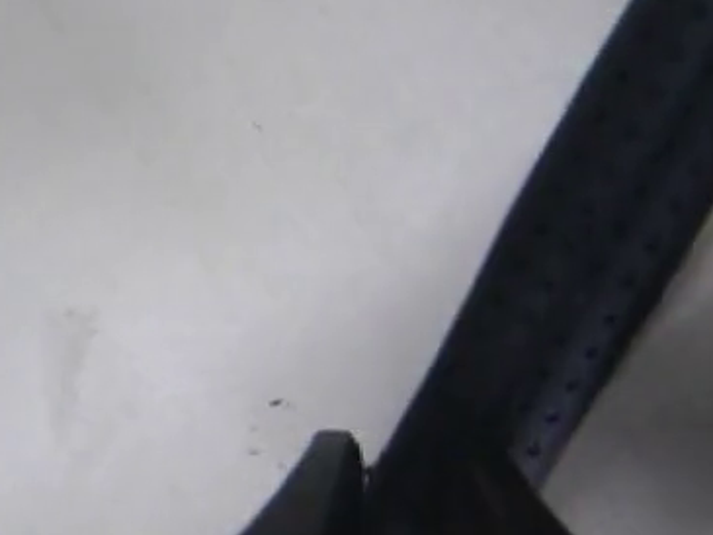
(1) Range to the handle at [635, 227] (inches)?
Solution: The handle at [635, 227] sits about 4.8 inches away.
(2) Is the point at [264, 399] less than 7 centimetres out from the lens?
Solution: No
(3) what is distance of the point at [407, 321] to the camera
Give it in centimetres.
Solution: I'd say 15.2 centimetres.
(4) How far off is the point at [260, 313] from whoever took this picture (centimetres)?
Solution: Estimated at 15.9 centimetres.
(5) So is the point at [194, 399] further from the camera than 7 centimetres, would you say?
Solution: Yes
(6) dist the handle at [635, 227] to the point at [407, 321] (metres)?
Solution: Around 0.043 metres.
